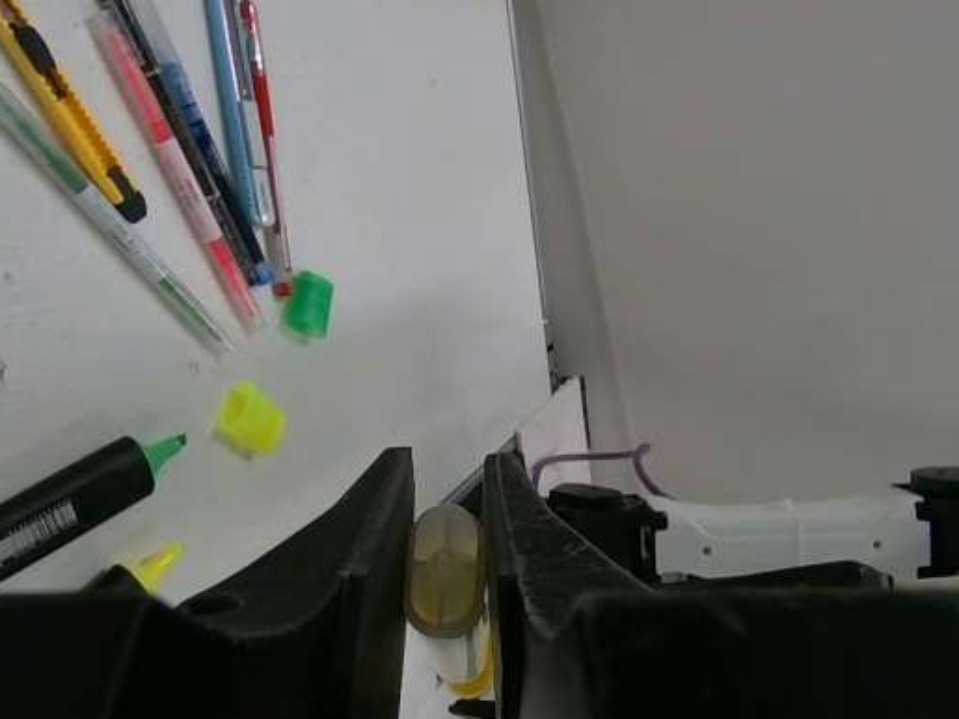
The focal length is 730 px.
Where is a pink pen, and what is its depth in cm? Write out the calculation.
Position in the image: (129, 75)
Edges: (101, 18), (255, 326)
Size in pixels = sqrt((255 - 101)^2 + (326 - 18)^2) = 344 px
Real size ≈ 15.0 cm
Distance = focal length * real size / size in pixels = 730 * 15.0 / 344 = 31.8 cm
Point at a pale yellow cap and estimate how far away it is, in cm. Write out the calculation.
Position in the image: (250, 418)
Edges: (225, 397), (276, 444)
Size in pixels = sqrt((276 - 225)^2 + (444 - 397)^2) = 69 px
Real size ≈ 3.4 cm
Distance = focal length * real size / size in pixels = 730 * 3.4 / 69 = 36.0 cm
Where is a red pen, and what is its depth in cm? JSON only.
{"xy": [278, 241], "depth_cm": 38.6}
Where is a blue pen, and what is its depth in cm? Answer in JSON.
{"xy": [237, 101], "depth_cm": 35.6}
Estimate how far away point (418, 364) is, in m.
0.53
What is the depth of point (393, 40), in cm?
50.6
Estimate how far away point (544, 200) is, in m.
0.82
